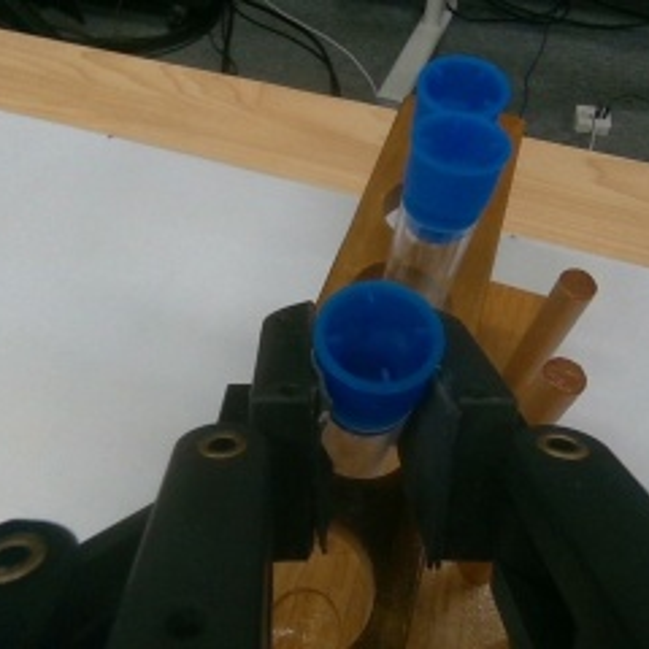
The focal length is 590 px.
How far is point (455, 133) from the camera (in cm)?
10.0
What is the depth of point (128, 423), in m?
0.205
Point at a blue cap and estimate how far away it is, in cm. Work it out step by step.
Position in the image: (377, 336)
Edges: (378, 282), (378, 431)
Span in pixels = 431 - 282 = 149 px
True span ≈ 2.2 cm
Depth = focal length · true span / span in pixels = 590 · 2.2 / 149 = 8.7 cm
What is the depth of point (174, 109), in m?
0.340
